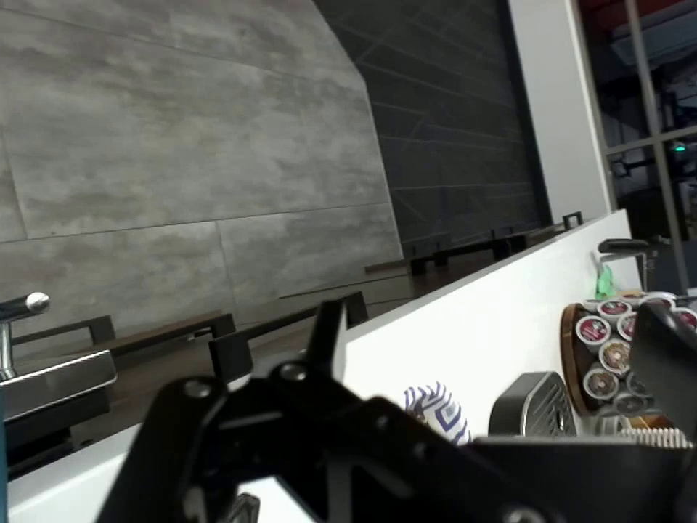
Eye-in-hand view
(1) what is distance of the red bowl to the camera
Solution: No red bowl in this image.
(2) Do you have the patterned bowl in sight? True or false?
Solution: True.
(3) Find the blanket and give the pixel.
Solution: No blanket visible.
